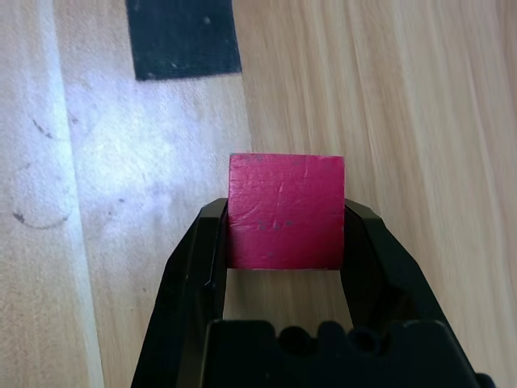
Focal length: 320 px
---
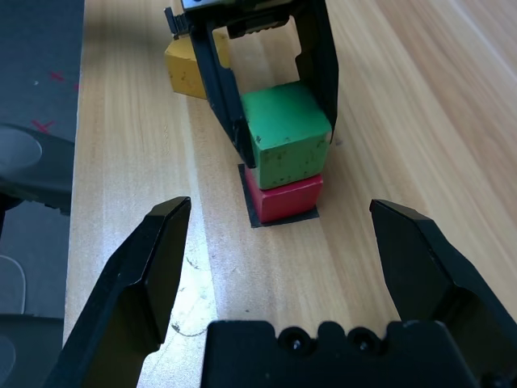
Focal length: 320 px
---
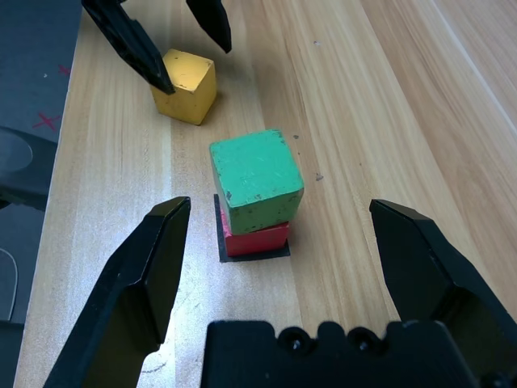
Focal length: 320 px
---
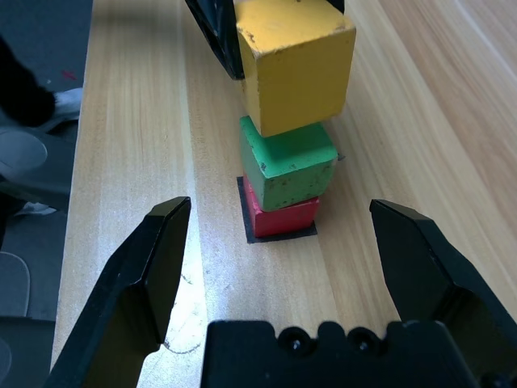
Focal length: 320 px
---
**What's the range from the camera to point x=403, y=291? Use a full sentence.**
The distance from the camera to point x=403, y=291 is 10.3 cm.

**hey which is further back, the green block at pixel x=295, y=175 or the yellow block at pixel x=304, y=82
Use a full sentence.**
Between the green block at pixel x=295, y=175 and the yellow block at pixel x=304, y=82, the one lying at greater depth is the green block.

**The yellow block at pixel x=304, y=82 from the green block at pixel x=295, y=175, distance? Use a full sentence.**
The distance separating the yellow block at pixel x=304, y=82 and the green block at pixel x=295, y=175 is roughly 5.1 cm.

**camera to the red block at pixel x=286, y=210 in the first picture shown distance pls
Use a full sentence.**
The distance from the camera to the red block at pixel x=286, y=210 in the first picture shown is 11.4 cm.

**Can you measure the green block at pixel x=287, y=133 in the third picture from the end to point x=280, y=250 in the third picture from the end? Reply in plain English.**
Straight-line distance, the green block at pixel x=287, y=133 in the third picture from the end to point x=280, y=250 in the third picture from the end: 8.6 cm.

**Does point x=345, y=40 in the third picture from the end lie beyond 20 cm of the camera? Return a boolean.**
True

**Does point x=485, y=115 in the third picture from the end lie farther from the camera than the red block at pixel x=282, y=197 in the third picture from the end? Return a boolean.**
True

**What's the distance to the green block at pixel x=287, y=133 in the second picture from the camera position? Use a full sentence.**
The green block at pixel x=287, y=133 in the second picture is at a depth of 16.8 cm.

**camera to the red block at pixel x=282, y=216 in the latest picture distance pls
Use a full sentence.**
The red block at pixel x=282, y=216 in the latest picture is at a depth of 20.2 cm.

